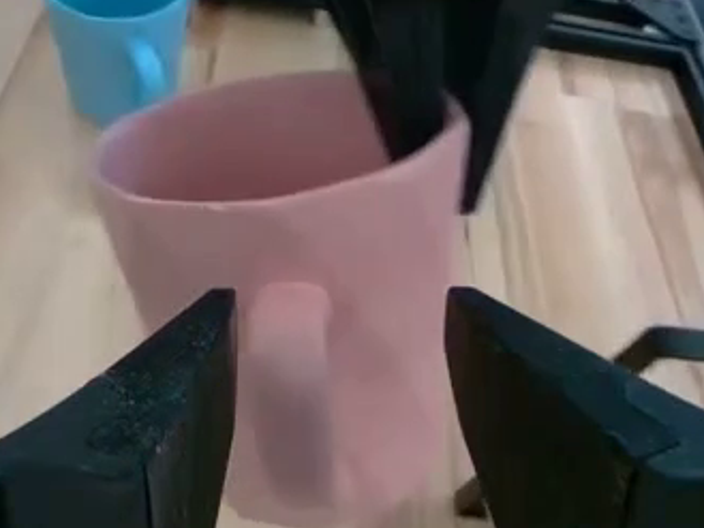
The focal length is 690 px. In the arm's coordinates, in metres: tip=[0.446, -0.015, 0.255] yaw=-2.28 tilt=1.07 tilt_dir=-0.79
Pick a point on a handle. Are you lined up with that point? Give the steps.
Handle: at (281, 368)
Spot straight below the gripper: (339, 340)
Gap right in the picture ≈ -0.010 m
Gap up in the picture ≈ -0.006 m
Picture right, in the arm's axes = (cos(yaw), sin(yaw)) = (cos(-2.28), sin(-2.28)) = (-0.651, -0.759)
Picture up, in the arm's axes = (-sin(yaw), cos(yaw)) = (0.759, -0.651)
Move = gap right × picture right + gap up × picture up = -0.010 × (-0.651, -0.759) + (-0.006) × (0.759, -0.651) = (0.002, 0.011) m
Target = tip + move = (0.446, -0.015) + (0.002, 0.011) = (0.448, -0.004) m
Distance to move = √(0.002² + 0.011²) = 0.011 m
Lined up (within 0.02 m)? 0.011 < 0.02, so yes
